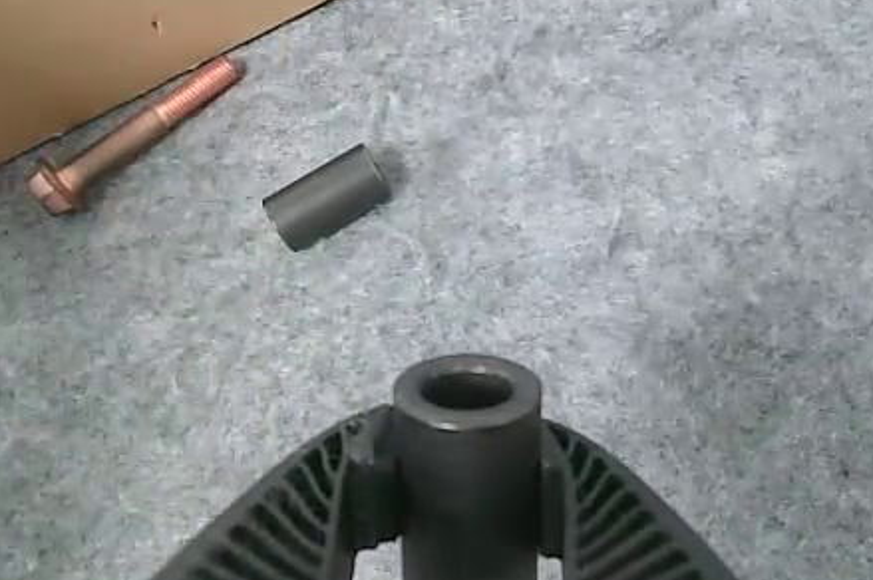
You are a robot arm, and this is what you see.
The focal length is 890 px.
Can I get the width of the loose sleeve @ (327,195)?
about 1.9 centimeters
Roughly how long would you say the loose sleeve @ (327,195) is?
about 3.4 centimeters
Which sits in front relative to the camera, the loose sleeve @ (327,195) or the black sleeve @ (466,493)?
the black sleeve
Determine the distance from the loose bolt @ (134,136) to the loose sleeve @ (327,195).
about 7.8 centimeters
